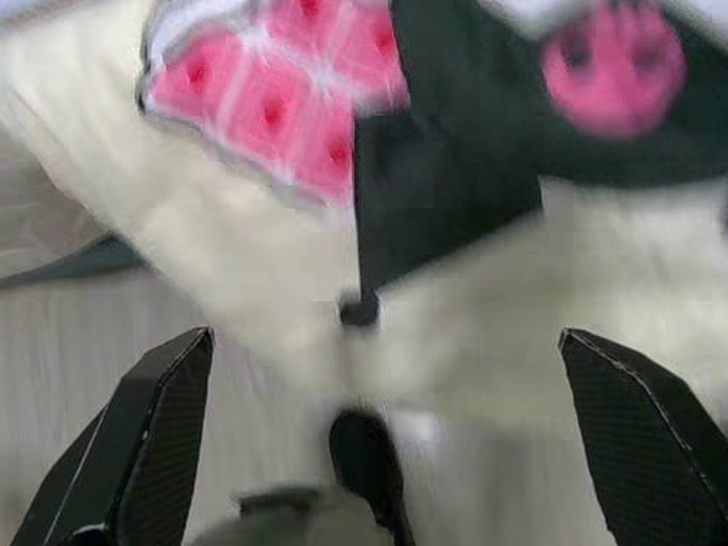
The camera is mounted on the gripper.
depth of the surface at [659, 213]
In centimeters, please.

approx. 20.6 centimeters

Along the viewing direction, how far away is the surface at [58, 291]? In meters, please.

approx. 0.689 meters

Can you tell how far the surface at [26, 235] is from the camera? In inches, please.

approx. 15.1 inches

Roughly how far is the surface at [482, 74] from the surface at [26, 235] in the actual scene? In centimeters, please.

approx. 32.3 centimeters

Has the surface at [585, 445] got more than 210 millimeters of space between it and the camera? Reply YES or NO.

NO

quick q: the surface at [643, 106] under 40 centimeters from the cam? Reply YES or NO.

YES

